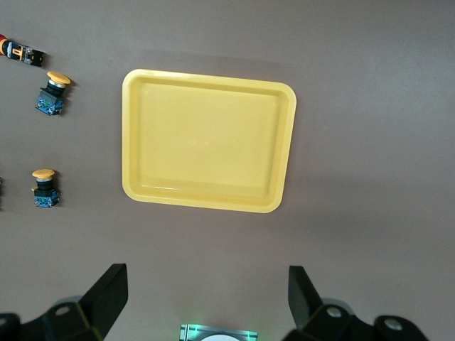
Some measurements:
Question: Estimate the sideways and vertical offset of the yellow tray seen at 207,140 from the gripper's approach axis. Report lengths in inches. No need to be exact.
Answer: 1 in left, 3 in up

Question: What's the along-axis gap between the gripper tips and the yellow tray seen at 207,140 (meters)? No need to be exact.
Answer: 0.42 m

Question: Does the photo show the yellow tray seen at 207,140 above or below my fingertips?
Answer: above

